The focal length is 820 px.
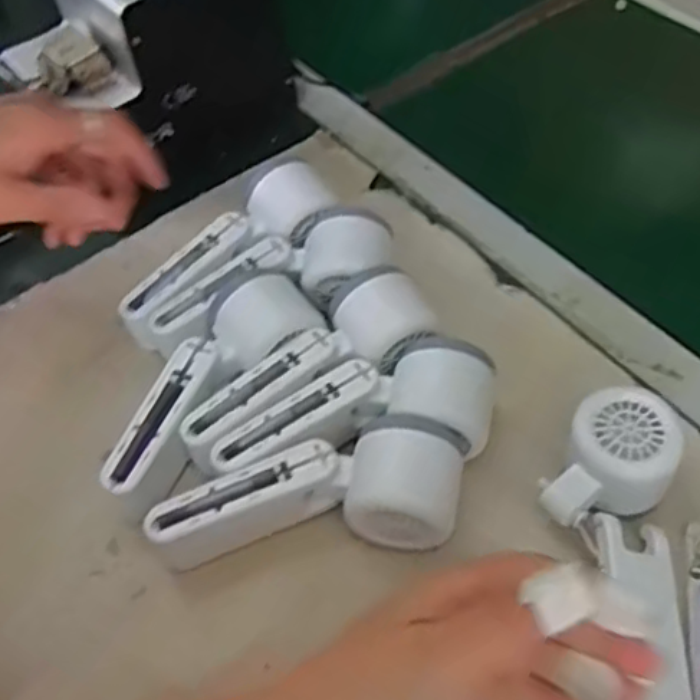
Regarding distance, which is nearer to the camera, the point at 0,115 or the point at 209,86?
the point at 0,115

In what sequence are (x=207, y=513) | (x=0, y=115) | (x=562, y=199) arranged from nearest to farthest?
(x=207, y=513)
(x=0, y=115)
(x=562, y=199)

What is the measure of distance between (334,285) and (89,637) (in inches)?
9.55

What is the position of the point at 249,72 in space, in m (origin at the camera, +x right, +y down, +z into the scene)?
(-0.076, -0.212, 0.619)

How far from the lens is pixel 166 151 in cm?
60.9

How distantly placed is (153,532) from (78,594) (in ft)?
0.21

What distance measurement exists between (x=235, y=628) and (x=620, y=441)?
22.9 centimetres

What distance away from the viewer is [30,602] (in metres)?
0.45

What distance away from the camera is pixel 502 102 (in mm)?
1006

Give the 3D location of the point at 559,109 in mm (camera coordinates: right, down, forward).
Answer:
(262, -299, 1003)

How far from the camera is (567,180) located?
1045 mm

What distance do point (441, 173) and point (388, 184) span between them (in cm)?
4.7

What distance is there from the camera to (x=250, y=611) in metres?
0.46

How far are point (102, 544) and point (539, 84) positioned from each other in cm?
77.5

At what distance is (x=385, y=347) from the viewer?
48.7 centimetres

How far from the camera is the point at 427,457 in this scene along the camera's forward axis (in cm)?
43.6

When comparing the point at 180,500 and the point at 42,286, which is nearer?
the point at 180,500

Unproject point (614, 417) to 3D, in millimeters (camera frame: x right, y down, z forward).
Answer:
(141, 36, 435)

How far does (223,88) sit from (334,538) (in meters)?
0.35

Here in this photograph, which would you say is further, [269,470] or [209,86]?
[209,86]

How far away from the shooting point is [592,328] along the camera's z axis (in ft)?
1.74

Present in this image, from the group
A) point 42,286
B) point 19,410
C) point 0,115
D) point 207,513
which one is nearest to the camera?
point 207,513

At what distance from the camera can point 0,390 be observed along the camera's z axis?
53.5cm
